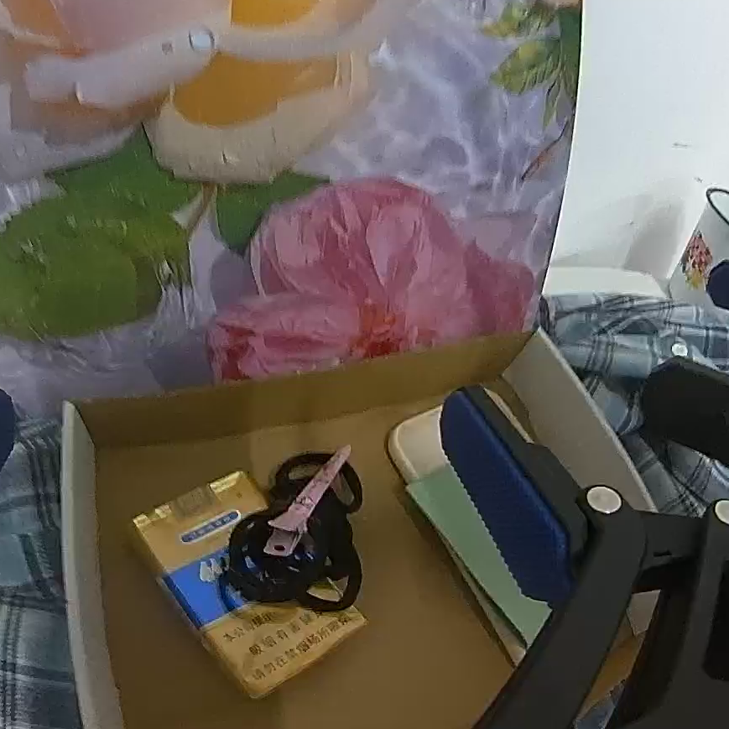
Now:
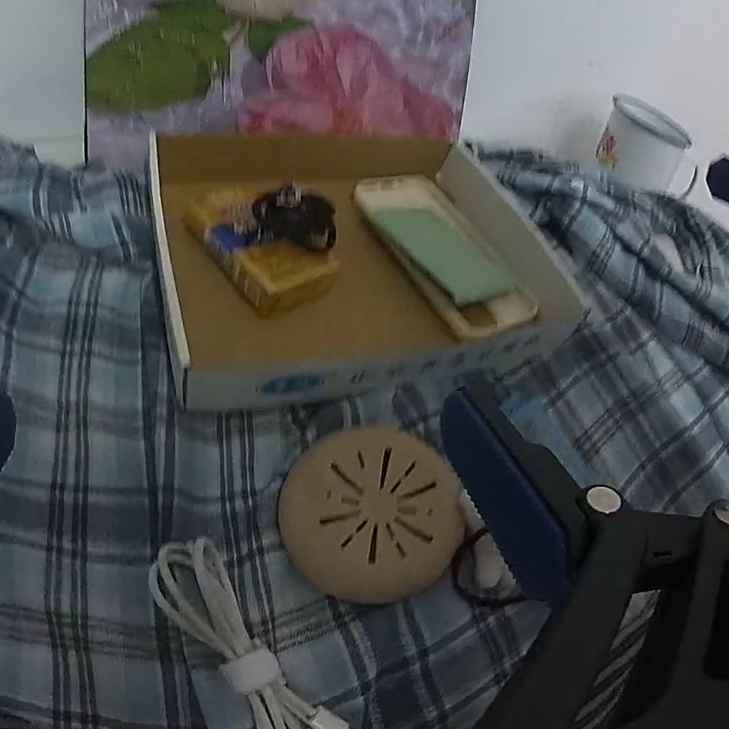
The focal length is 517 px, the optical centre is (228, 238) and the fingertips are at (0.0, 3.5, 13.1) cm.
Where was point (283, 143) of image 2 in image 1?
[280, 388]
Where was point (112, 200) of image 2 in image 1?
[25, 508]
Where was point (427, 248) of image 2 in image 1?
[489, 548]
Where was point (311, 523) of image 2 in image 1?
out of view
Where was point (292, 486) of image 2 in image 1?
out of view
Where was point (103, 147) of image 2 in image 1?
[14, 381]
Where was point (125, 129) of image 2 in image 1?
[41, 361]
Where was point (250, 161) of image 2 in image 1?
[228, 419]
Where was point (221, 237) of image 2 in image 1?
[181, 591]
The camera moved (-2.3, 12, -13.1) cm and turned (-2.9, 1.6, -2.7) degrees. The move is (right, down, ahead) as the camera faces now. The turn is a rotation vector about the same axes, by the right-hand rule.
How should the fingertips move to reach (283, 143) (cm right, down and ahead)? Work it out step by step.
In image 1: (280, 388)
Lens distortion: small
Corrected for the turn = (280, 388) rotated by (2.9, -1.6, 2.7) degrees = (258, 362)
Shift in y = 362 - 143 = 219 px
Pixels from centre = 362 - 238 = 124 px
Depth = (focal length × move down - pixels from centre × move ahead) / shift = (517 × 12 - 124 × (-13.1)) / 219 = (6204 - (-1624.4)) / 219 = 7828.4 / 219 = 35.7 cm
Right of the camera = (x - centre x) × depth / focal length = (283 - 228) × 35.7 / 517 = 3.8 cm
Down from the camera = (y - centre y) × depth / focal length = (143 - 238) × 35.7 / 517 = -6.6 cm
From the fingertips = (right, down, depth) - fingertips = (3.8, -6.6, 35.7) - (0.0, 3.5, 13.1) = (3.8, -10.1, 22.6) cm
Between the fingers? no
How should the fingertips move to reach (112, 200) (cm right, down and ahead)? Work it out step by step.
In image 1: (25, 508)
Lens distortion: too large to triangulate
Depth by eye ≈ 31.5 cm
Right of the camera = (x - centre x) × depth / focal length = (112 - 228) × 31.5 / 517 = -7.1 cm
Down from the camera = (y - centre y) × depth / focal length = (200 - 238) × 31.5 / 517 = -2.3 cm
From the fingertips = (right, down, depth) - fingertips = (-7.1, -2.3, 31.5) - (0.0, 3.5, 13.1) = (-7.1, -5.8, 18.4) cm
Between the fingers? no
